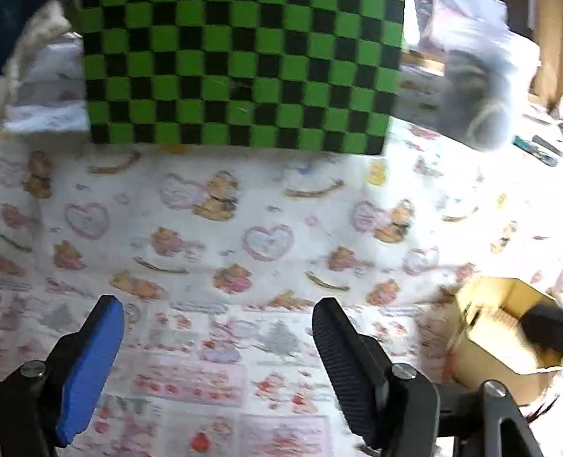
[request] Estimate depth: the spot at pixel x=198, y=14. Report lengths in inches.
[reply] About 5.5 inches.
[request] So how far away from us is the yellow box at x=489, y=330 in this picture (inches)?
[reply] About 10.7 inches.
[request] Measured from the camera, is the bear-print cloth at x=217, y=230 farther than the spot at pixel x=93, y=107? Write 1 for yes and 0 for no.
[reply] 1
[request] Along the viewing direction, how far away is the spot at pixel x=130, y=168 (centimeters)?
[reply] About 20.2 centimeters.
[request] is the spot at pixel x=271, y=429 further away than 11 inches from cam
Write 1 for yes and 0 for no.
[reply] 0
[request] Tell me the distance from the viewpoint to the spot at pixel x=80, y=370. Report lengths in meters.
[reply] About 0.068 meters.
